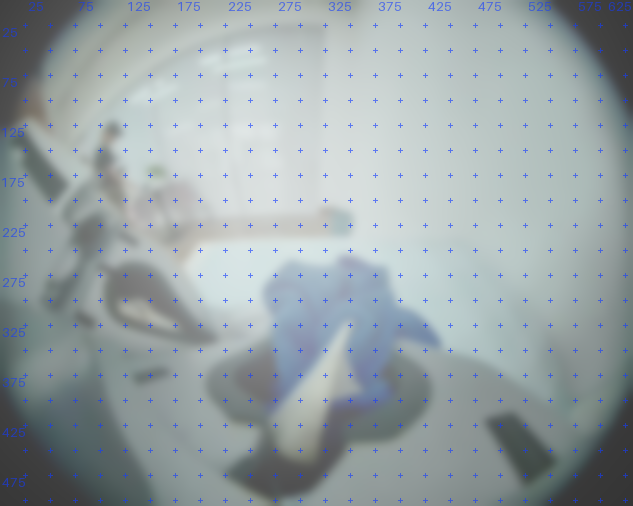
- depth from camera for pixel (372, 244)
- 251 millimetres
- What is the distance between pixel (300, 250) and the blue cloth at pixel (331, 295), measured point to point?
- 137 millimetres
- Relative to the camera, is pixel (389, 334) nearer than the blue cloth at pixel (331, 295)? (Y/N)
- Y
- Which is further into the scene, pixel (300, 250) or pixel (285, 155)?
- pixel (285, 155)
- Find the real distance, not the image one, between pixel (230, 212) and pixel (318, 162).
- 1473 millimetres
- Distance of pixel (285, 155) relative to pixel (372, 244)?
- 1857 millimetres
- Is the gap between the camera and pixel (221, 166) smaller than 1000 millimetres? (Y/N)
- N
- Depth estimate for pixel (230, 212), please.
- 2044 millimetres
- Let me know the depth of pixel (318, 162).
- 1677 millimetres
